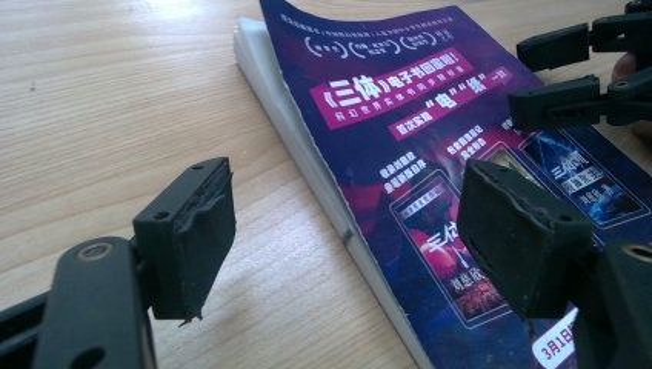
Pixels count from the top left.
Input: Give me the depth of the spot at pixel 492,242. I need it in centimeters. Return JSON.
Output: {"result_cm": 8.9}
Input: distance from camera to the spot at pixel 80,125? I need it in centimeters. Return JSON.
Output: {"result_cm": 16.0}
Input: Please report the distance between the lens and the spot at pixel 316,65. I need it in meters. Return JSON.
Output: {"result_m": 0.176}
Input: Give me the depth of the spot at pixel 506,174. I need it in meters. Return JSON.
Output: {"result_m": 0.092}
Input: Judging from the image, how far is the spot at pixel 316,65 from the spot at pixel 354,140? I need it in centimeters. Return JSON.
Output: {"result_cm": 4.9}
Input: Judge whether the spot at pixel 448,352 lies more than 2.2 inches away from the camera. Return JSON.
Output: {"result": true}
